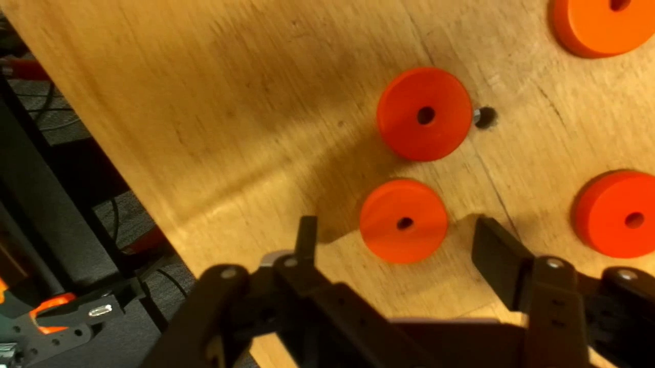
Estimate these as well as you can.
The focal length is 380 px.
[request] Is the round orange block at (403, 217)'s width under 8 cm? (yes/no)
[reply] Yes
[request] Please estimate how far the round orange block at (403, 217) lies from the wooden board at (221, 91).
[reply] 9.5 cm
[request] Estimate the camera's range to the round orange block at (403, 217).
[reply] 16.5 cm
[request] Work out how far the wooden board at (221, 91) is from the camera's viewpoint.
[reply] 15.7 cm
